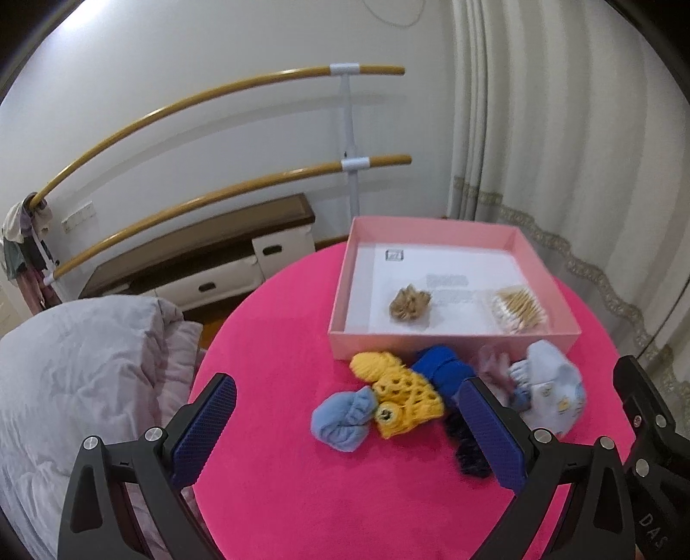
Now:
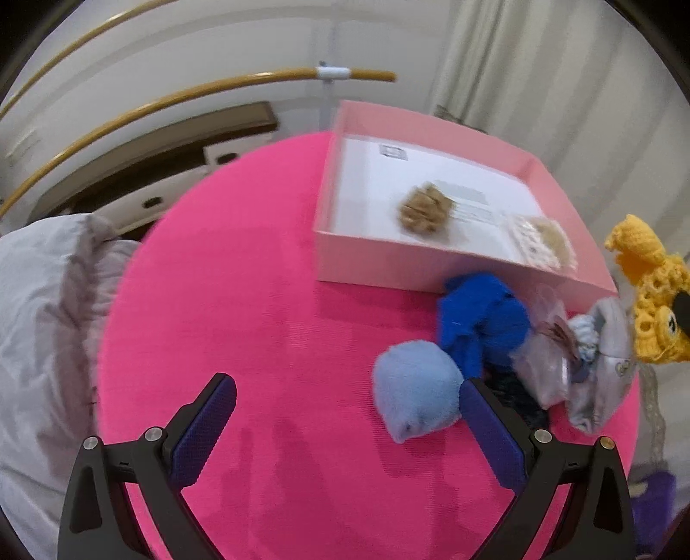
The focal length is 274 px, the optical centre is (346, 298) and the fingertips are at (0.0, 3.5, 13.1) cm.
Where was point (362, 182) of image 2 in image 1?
[367, 285]
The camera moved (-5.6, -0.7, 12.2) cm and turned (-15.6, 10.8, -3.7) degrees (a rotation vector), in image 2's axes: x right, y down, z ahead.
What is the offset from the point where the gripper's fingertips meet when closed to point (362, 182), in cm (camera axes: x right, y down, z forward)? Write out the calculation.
Match in image 1: (367, 285)
Lens distortion: small
Without the rotation = (367, 285) rotated by (15.6, -10.8, 3.7) degrees = (318, 207)
Disparity in x = 318 - 362 = -44 px
Pixels from centre = 318 - 346 = -28 px
Depth = (focal length * move right - pixels from centre * move ahead) / disparity = (274 * (-5.6) - (-28) * 12.2) / (-44) = (-1534.4 - (-341.6)) / (-44) = -1192.8 / (-44) = 27.1 cm
Right of the camera ~ 1.7 cm
Down from the camera ~ -12.3 cm
From the fingertips = (right, down, depth) - fingertips = (1.7, -12.3, 27.1) - (0.0, 3.5, 13.1) = (1.7, -15.8, 14.0) cm
Is that point where the fingertips would close? no
